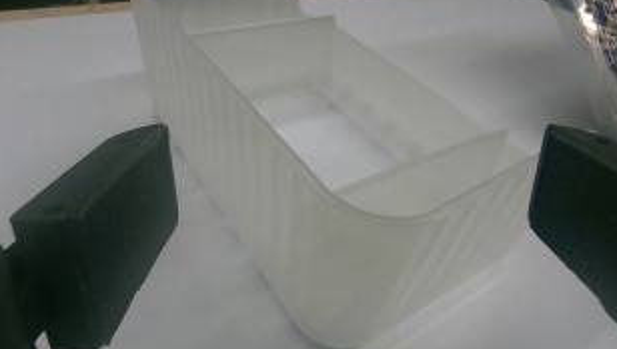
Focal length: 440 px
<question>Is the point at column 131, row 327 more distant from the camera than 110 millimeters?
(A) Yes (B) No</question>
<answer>(A) Yes</answer>
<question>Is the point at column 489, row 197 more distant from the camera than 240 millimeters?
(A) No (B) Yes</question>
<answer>(A) No</answer>
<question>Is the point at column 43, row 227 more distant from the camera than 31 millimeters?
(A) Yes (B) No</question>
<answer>(A) Yes</answer>
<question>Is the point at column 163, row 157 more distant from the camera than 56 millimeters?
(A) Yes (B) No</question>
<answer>(A) Yes</answer>
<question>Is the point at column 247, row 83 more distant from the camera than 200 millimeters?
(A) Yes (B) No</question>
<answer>(A) Yes</answer>
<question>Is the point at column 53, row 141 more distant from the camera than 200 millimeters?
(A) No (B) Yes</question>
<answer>(B) Yes</answer>
